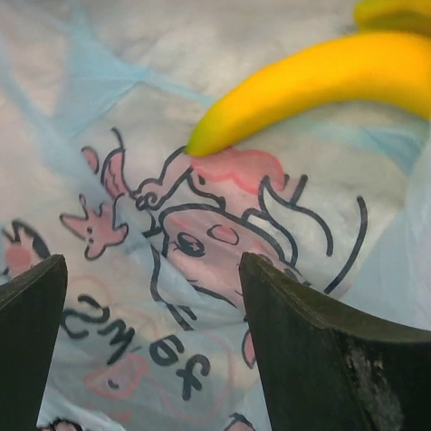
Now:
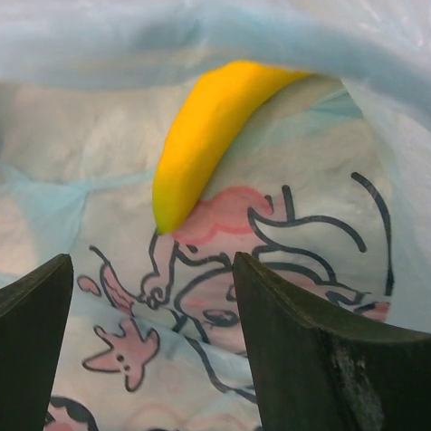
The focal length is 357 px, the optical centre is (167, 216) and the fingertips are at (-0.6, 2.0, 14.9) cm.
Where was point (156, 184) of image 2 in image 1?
[210, 112]
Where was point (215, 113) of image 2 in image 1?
[299, 87]
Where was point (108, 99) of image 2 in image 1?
[207, 14]
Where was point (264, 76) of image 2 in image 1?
[355, 83]
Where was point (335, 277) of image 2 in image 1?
[295, 262]
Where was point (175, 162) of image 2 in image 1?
[239, 105]
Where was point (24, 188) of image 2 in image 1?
[82, 40]
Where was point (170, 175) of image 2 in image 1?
[228, 113]
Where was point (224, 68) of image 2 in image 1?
[330, 51]
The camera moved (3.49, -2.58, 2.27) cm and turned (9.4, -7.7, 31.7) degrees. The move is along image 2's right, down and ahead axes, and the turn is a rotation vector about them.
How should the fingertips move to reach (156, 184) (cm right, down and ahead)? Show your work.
In image 1: (210, 112)
Lens distortion: small
Corrected for the turn = (210, 112) rotated by (-9.4, 7.7, -31.7) degrees = (210, 150)
Shift in x = 210 - 156 = 54 px
Pixels from centre = 210 - 167 = 43 px
Depth = (focal length · move right - pixels from centre · move ahead) / shift = (357 · 3.49 - 43 · 2.27) / 54 = (1245.93 - 97.61) / 54 = 1148.32 / 54 = 21.3 cm
Right of the camera = (x - centre x) · depth / focal length = (156 - 167) · 21.3 / 357 = -0.7 cm
Down from the camera = (y - centre y) · depth / focal length = (184 - 216) · 21.3 / 357 = -1.9 cm
Offset = (right, down, depth) - fingertips = (-0.7, -1.9, 21.3) - (-0.6, 2.0, 14.9) = (-0.1, -3.9, 6.4) cm
Is that point where the fingertips would close? no
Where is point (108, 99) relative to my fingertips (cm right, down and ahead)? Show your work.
In image 1: (207, 14)
Lens distortion: small
Corrected for the turn = (207, 14) rotated by (-9.4, 7.7, -31.7) degrees = (159, 78)
Shift in x = 159 - 108 = 51 px
Pixels from centre = 159 - 167 = -8 px
Depth = (focal length · move right - pixels from centre · move ahead) / shift = (357 · 3.49 - (-8) · 2.27) / 51 = (1245.93 - (-18.16)) / 51 = 1264.09 / 51 = 24.8 cm
Right of the camera = (x - centre x) · depth / focal length = (108 - 167) · 24.8 / 357 = -4.1 cm
Down from the camera = (y - centre y) · depth / focal length = (99 - 216) · 24.8 / 357 = -8.1 cm
Offset = (right, down, depth) - fingertips = (-4.1, -8.1, 24.8) - (-0.6, 2.0, 14.9) = (-3.5, -10.1, 9.9) cm
Is that point where the fingertips would close? no
